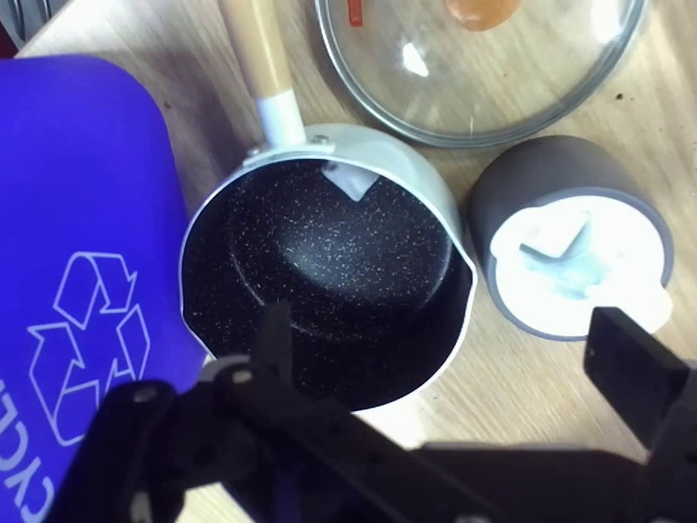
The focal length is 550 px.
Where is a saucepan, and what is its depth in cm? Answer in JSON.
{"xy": [326, 230], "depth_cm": 37.3}
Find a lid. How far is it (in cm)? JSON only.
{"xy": [471, 62], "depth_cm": 31.6}
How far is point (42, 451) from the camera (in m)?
0.219
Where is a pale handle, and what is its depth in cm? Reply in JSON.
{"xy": [256, 12], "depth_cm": 24.4}
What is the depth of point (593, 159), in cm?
28.9
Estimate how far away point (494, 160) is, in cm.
33.6
